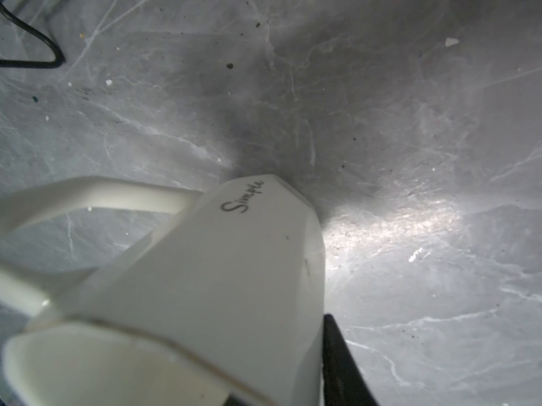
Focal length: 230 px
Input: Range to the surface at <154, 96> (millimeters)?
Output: 168
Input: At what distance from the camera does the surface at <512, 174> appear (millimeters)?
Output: 108
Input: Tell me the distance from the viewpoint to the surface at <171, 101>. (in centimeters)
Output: 16.5
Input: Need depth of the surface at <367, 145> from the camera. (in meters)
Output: 0.129
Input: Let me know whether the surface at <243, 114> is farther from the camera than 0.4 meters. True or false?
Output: false
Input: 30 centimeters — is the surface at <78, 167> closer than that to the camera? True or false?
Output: true
